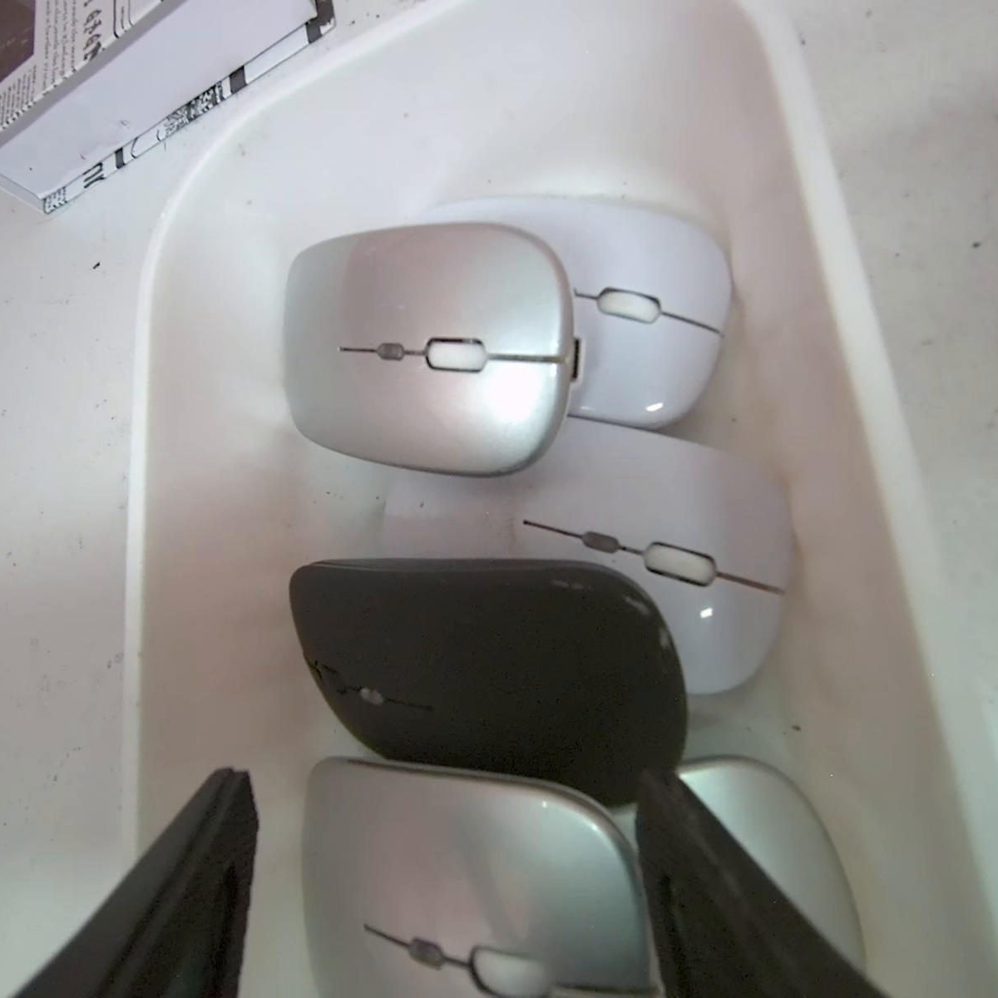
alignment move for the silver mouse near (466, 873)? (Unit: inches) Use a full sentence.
Lining up the fingers on the silver mouse near (466, 873) means moving them 0.0 inches to the right and 1.1 inches down.

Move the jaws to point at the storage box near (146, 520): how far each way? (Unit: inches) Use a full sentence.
Depth aside, aligning with the storage box near (146, 520) needs a move of 3.1 inches to the left and 0.8 inches up.

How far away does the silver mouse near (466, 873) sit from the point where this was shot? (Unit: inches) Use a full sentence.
The image puts the silver mouse near (466, 873) at a depth of 4.5 inches.

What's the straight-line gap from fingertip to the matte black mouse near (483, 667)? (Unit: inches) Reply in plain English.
Distance from the fingertips to the matte black mouse near (483, 667): 1.3 inches.

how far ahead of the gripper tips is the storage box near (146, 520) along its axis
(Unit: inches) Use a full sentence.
Along the tool axis, the storage box near (146, 520) sits beyond the tool tip by 2.3 inches.

